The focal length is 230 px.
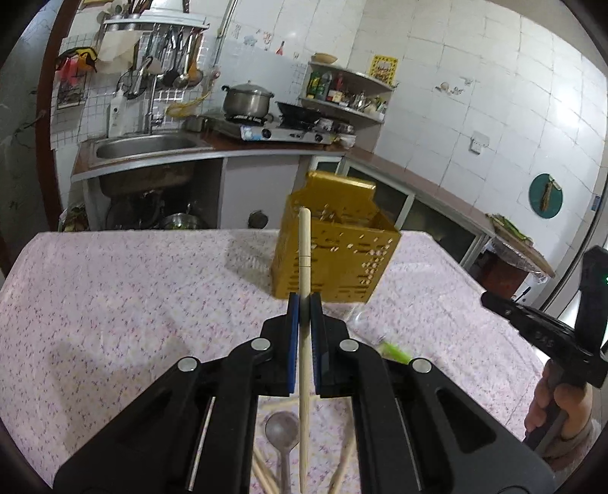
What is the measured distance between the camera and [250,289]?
325 millimetres

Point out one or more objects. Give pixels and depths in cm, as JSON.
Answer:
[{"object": "table", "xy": [113, 304], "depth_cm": 22.4}, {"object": "yellow basket", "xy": [342, 262], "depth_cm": 30.8}]

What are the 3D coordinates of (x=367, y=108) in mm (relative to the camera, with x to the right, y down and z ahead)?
(524, -1090, 1651)

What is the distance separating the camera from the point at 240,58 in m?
1.119

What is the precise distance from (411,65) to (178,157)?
1.966 m

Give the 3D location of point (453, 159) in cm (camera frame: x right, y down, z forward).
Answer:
(118.8, -65.7, 150.8)

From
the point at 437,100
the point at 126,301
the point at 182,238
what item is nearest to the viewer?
the point at 126,301

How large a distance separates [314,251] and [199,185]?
3.306ft

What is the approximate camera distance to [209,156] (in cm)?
81.7

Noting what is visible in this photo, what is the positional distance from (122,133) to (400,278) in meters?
1.368

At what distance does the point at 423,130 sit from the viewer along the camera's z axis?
5.230 ft

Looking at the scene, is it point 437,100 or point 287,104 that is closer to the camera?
point 287,104

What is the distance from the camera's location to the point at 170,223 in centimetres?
107.5

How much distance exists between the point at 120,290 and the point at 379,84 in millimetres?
2135

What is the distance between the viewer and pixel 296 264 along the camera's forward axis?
29.9 cm

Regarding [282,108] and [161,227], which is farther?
[282,108]

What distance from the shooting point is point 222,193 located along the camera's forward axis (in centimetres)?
99.4

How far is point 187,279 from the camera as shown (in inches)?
12.00
